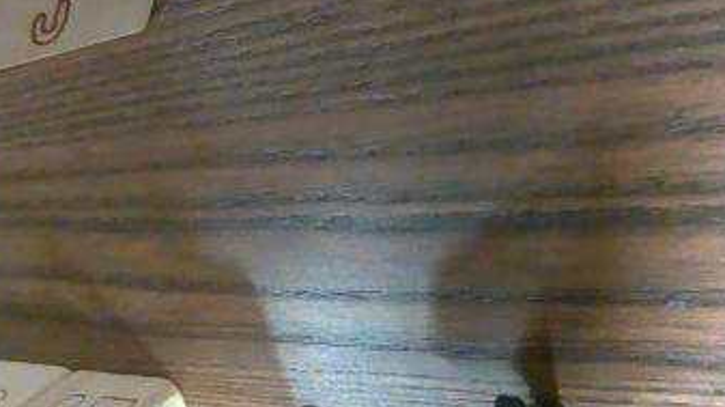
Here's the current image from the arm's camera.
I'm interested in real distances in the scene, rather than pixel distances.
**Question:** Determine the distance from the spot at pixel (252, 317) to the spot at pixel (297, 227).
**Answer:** That's roughly 2.2 centimeters.

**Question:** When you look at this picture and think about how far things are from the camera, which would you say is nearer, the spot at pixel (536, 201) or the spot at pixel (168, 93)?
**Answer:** The closer one is the spot at pixel (536, 201).

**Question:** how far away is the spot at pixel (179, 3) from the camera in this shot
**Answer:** That's 9.9 centimeters.

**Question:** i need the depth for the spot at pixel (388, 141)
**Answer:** Close to 9.2 centimeters.

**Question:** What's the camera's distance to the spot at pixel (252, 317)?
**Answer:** 11.8 centimeters.

